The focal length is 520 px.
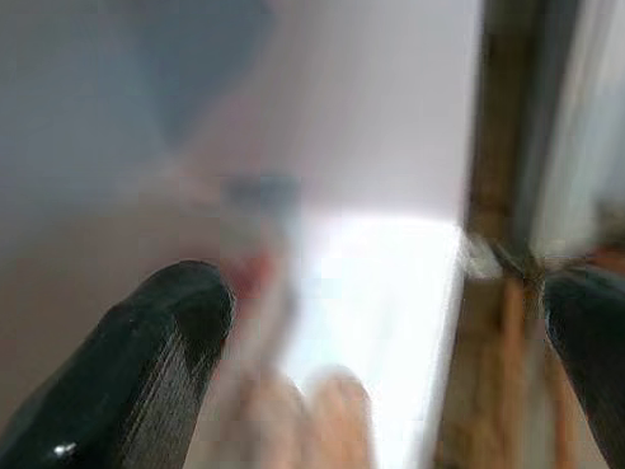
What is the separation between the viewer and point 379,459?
9.12 inches

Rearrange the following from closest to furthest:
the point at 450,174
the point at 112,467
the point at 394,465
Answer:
1. the point at 112,467
2. the point at 394,465
3. the point at 450,174

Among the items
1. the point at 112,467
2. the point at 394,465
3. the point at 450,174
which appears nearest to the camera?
the point at 112,467

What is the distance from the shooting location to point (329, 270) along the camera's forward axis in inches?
12.74

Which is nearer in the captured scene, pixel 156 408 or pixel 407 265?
pixel 156 408

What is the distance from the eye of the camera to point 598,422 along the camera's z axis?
80 mm

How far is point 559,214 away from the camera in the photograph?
298 millimetres

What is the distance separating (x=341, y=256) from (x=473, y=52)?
145 mm

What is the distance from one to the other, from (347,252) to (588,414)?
25.1cm

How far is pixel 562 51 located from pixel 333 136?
0.13 metres

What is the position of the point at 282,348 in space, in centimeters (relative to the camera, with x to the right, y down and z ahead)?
(-1.6, 6.2, 28.0)

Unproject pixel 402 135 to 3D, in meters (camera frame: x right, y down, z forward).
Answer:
(0.051, -0.056, 0.290)

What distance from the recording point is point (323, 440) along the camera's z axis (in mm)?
213

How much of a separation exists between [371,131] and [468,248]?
9.9cm

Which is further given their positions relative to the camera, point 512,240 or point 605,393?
point 512,240

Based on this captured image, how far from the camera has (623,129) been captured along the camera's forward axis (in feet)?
0.85

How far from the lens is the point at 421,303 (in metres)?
0.30

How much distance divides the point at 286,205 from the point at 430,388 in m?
0.15

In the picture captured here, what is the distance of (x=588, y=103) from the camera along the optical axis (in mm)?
250

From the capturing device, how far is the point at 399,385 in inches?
10.25

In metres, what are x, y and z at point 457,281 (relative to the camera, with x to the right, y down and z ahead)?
(0.089, 0.029, 0.312)

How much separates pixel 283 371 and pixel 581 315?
0.20 metres

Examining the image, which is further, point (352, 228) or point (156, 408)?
point (352, 228)
